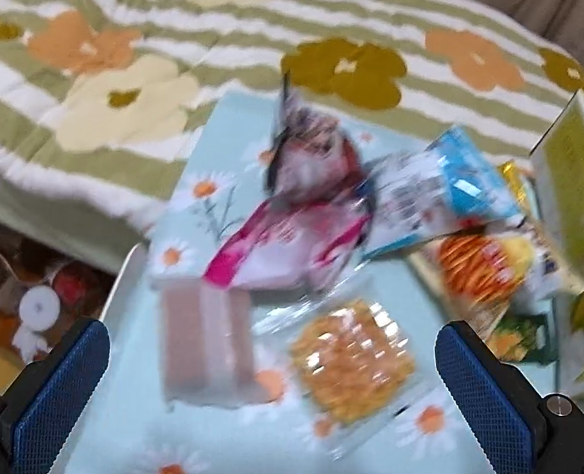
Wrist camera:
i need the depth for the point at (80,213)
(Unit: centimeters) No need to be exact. Approximately 58 cm.
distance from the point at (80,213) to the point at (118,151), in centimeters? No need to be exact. Estimated: 12 cm.
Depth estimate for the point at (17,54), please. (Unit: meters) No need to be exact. The point at (17,54) sits about 0.56 m away.
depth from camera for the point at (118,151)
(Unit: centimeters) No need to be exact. Estimated at 56 cm.
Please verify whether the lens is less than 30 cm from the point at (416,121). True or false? False.
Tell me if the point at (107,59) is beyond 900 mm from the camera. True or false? False.
